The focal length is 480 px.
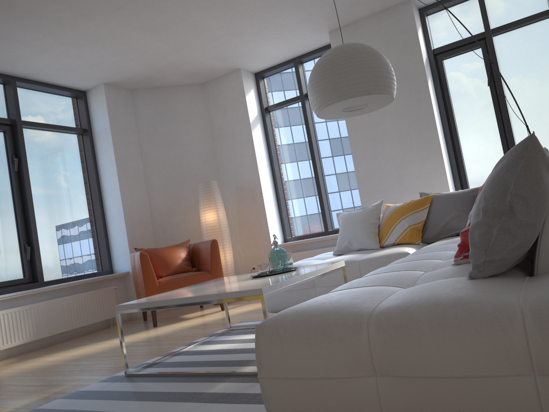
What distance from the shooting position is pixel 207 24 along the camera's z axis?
497cm

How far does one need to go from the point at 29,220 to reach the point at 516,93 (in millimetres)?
5478

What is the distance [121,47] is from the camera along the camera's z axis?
16.9 ft

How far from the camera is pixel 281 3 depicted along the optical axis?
4.80 metres

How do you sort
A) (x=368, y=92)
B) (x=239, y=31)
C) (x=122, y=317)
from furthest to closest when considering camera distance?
(x=122, y=317)
(x=239, y=31)
(x=368, y=92)

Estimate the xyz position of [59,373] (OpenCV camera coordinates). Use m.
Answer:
(-1.55, 1.20, 3.42)

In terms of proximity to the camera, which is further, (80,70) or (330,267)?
(80,70)

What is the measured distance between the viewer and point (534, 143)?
142cm

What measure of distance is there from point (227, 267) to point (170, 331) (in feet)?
5.32

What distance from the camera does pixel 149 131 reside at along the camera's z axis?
6425 millimetres

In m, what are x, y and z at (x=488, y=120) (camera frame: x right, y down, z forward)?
(2.37, -0.94, 5.27)

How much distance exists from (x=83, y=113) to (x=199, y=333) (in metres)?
3.60

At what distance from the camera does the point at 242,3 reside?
15.3ft

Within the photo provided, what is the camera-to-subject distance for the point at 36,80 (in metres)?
5.59

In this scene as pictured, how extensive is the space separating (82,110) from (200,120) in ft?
5.04

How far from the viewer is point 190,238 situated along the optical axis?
6.40 meters

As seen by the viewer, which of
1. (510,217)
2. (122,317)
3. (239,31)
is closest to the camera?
(510,217)

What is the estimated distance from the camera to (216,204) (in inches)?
237

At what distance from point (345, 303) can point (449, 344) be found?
36 centimetres

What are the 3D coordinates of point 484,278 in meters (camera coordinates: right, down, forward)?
(0.67, 0.23, 1.51)

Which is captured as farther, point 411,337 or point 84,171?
point 84,171

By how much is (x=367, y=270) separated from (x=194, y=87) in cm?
413

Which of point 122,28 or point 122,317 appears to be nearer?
point 122,28
